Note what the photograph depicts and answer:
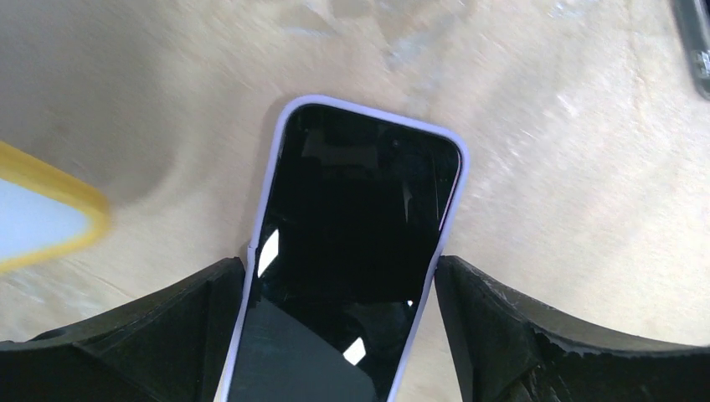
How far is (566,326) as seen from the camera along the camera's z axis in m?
0.077

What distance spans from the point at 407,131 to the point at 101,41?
11.6 cm

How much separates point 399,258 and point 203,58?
0.361ft

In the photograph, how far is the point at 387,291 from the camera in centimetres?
15.9

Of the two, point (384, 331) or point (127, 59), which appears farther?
point (384, 331)

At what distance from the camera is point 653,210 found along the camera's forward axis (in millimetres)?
165

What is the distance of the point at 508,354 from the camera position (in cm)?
8.3

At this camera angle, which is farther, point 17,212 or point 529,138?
point 529,138

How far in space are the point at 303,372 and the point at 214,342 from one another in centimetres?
6.2

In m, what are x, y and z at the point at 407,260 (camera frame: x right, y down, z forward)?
(0.020, 0.024, 0.156)

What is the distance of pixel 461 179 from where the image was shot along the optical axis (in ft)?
0.501

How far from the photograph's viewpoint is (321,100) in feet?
0.452

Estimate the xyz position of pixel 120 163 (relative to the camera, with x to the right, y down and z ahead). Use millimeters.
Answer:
(-93, -16, 138)

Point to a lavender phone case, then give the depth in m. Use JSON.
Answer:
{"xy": [352, 251], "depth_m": 0.152}

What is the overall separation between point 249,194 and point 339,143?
0.138 ft

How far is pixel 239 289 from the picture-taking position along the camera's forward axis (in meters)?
0.143

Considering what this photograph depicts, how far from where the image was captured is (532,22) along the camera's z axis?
0.457ft

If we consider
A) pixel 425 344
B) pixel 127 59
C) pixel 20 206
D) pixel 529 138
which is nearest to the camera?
pixel 20 206
